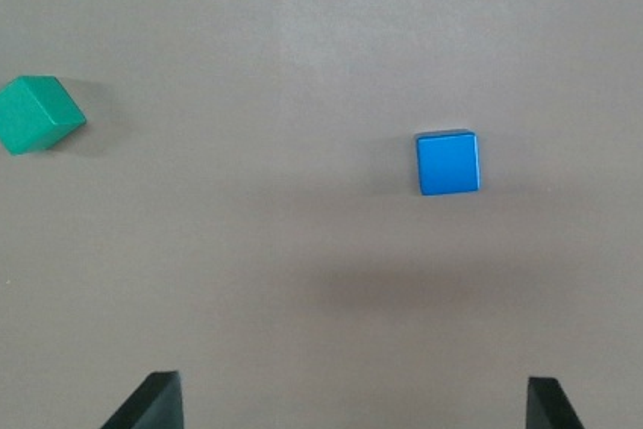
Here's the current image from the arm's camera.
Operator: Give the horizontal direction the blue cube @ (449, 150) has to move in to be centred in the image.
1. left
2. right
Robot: 1.
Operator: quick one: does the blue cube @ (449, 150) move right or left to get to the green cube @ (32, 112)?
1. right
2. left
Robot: 2.
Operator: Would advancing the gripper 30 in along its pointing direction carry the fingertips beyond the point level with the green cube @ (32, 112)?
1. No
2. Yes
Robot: 2.
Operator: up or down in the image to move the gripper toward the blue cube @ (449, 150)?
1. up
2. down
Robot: 1.
